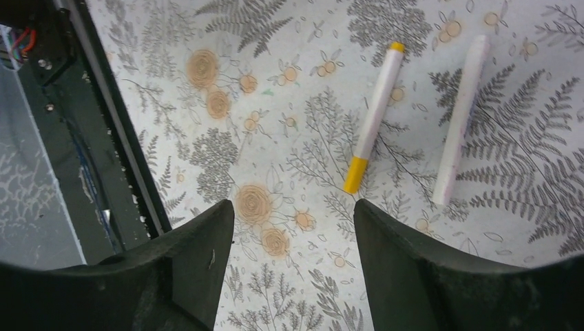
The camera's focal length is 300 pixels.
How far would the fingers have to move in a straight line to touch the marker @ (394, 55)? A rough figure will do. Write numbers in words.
One hundred fifty millimetres.
